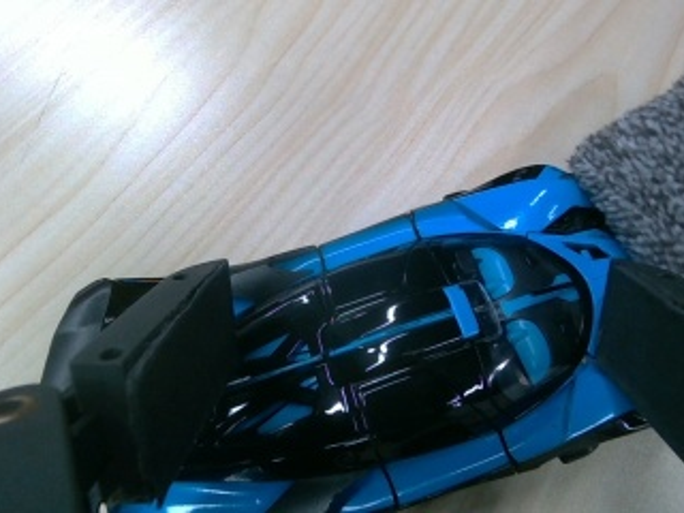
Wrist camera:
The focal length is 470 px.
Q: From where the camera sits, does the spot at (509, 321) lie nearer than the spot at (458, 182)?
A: yes
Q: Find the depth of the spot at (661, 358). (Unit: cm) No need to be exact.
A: 7
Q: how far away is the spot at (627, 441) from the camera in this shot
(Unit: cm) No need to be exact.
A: 11
